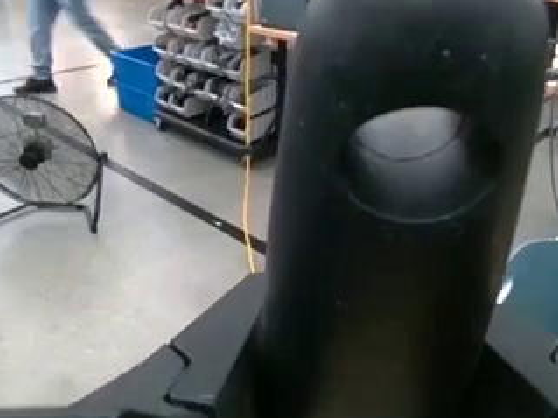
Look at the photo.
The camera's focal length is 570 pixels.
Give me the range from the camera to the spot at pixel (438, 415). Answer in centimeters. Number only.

7.7

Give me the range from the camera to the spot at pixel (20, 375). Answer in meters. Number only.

1.771

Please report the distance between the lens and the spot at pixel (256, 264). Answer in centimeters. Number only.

233.1

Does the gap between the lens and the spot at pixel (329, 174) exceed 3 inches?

no

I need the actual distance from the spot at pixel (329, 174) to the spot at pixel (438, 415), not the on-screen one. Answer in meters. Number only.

0.039

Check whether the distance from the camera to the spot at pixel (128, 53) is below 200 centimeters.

no

